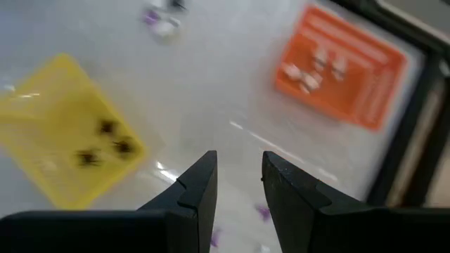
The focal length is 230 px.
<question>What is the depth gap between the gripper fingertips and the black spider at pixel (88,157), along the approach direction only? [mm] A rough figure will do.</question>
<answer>172</answer>
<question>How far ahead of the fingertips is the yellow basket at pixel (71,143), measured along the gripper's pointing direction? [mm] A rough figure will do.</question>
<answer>178</answer>
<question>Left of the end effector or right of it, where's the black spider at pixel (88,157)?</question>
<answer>left</answer>
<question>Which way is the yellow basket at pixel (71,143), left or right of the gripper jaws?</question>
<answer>left</answer>
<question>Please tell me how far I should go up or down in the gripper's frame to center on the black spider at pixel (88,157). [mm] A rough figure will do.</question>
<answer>89 down</answer>
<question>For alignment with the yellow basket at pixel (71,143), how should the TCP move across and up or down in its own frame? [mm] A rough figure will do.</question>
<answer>213 to the left, 71 down</answer>
